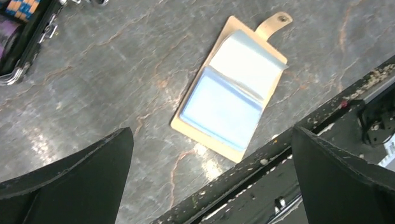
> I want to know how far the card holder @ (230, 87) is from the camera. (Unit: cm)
33.8 cm.
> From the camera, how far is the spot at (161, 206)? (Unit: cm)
32.5 cm.
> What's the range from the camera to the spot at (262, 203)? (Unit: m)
0.372 m.
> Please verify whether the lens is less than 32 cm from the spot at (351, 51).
No.
